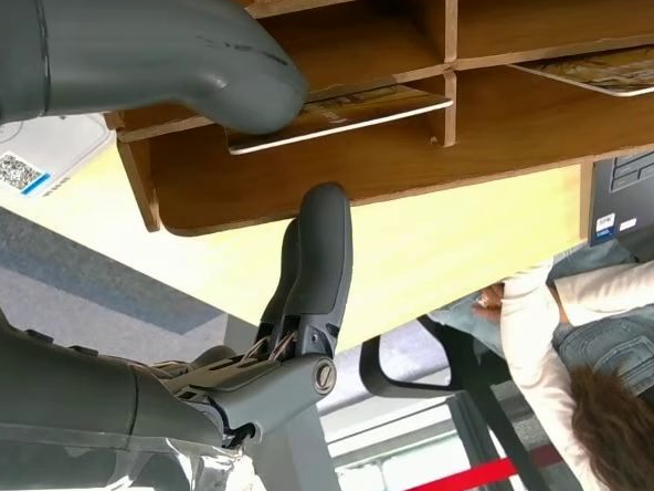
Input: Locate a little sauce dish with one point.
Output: little sauce dish not visible
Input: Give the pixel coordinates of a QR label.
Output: (19,168)
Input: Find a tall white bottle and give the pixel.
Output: no tall white bottle visible
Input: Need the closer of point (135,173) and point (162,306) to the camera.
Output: point (135,173)
